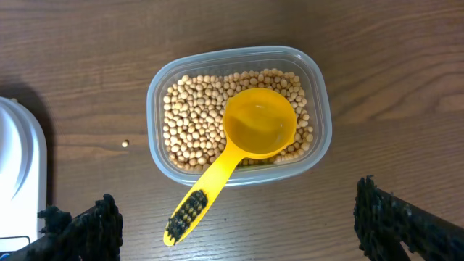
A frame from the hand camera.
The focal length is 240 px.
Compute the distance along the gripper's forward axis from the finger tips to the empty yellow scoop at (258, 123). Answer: About 13.0cm.
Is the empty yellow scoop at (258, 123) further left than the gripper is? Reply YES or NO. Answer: NO.
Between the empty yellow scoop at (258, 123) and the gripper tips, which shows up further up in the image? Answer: The empty yellow scoop at (258, 123).
